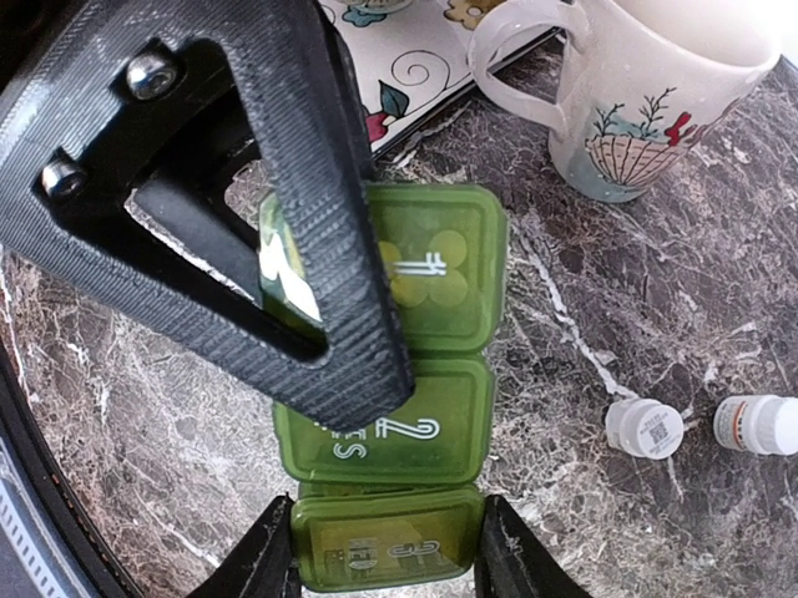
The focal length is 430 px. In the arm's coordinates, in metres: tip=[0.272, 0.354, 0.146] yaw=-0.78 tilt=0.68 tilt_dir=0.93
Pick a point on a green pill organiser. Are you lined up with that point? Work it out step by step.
Green pill organiser: at (400, 538)
Spot straight below the gripper: (388, 516)
Error right in the image ~ 0.004 m
Error up in the image ~ -0.001 m
Image right, in the arm's axes = (cos(yaw), sin(yaw)) = (cos(-0.78), sin(-0.78)) = (0.711, -0.703)
Image up, in the arm's axes = (-sin(yaw), cos(yaw)) = (0.703, 0.711)
Move = error right * image right + error up * image up = 0.004 * (0.711, -0.703) + (-0.001) * (0.703, 0.711) = (0.002, -0.004) m
New position = tip + move = (0.272, 0.354) + (0.002, -0.004) = (0.274, 0.350) m
Distance to move = sqrt(0.002**2 + (-0.004)**2) = 0.004 m
Lined up (within 0.02 m)? 0.004 < 0.02, so yes
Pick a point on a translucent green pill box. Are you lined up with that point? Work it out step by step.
Translucent green pill box: at (430, 442)
Spot straight below the gripper: (388, 516)
Error right in the image ~ 0.011 m
Error up in the image ~ 0.020 m
Image right, in the arm's axes = (cos(yaw), sin(yaw)) = (cos(-0.78), sin(-0.78)) = (0.711, -0.703)
Image up, in the arm's axes = (-sin(yaw), cos(yaw)) = (0.703, 0.711)
Move = error right * image right + error up * image up = 0.011 * (0.711, -0.703) + 0.020 * (0.703, 0.711) = (0.022, 0.006) m
New position = tip + move = (0.272, 0.354) + (0.022, 0.006) = (0.294, 0.360) m
Distance to move = sqrt(0.022**2 + 0.006**2) = 0.023 m
Lined up (within 0.02 m)? 0.023 >= 0.02, so no
